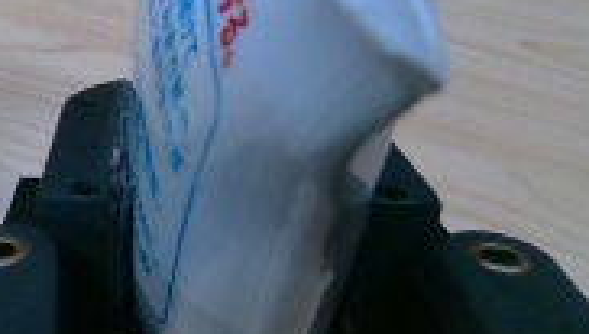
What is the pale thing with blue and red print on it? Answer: A squeezable tube or packet
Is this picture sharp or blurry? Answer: Rather blurry
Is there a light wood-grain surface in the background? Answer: Yes, there is
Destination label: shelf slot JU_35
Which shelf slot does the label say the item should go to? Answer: The label says it should go to shelf slot JU_35.
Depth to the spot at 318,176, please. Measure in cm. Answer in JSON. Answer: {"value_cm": 6.3}
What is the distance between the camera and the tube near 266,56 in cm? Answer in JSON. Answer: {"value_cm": 6.1}
